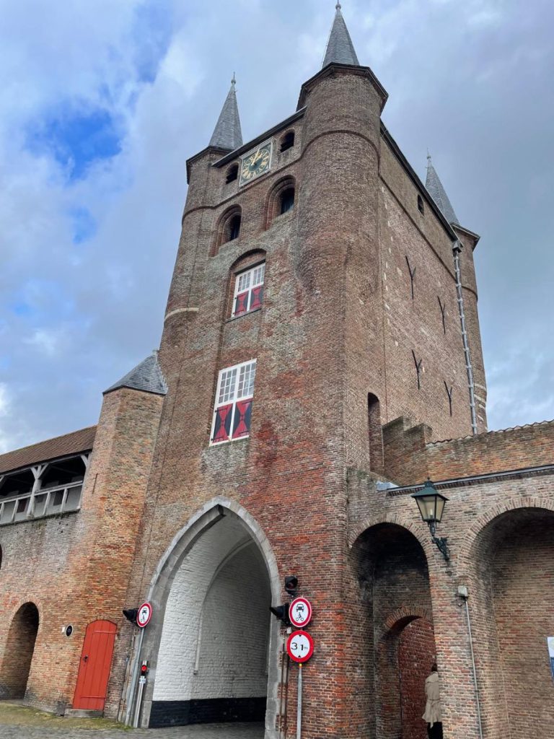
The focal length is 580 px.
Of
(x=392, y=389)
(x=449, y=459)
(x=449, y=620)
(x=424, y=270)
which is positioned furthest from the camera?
(x=424, y=270)

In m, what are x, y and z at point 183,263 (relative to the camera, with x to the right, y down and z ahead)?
(-3.45, -3.93, 21.62)

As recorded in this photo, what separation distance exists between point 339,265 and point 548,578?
29.9 ft

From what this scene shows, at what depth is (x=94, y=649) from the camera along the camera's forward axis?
15070 millimetres

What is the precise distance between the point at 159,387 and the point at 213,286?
4.03 m

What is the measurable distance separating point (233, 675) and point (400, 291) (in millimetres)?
12819

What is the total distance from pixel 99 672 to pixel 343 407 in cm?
924

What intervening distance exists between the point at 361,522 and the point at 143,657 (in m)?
6.86

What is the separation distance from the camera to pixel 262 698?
17312 mm

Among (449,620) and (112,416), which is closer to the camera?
(449,620)

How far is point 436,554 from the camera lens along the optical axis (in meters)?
11.0

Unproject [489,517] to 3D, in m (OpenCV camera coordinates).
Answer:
(3.89, 2.72, 10.72)

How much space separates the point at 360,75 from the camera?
20.0 m

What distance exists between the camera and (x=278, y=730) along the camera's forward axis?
38.1 feet

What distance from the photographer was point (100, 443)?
17.9m

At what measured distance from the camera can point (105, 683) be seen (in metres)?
14.9

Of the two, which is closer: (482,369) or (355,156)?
(355,156)

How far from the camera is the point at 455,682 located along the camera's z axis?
33.1 ft

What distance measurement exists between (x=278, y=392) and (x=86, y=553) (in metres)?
6.91

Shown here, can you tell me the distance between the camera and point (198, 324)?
19.7 metres

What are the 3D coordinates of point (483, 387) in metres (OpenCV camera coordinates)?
(8.38, 0.75, 23.72)

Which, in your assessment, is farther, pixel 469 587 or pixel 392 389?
pixel 392 389

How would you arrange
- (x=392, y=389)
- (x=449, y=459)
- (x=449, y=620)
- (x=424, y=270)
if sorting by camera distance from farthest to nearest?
1. (x=424, y=270)
2. (x=392, y=389)
3. (x=449, y=459)
4. (x=449, y=620)
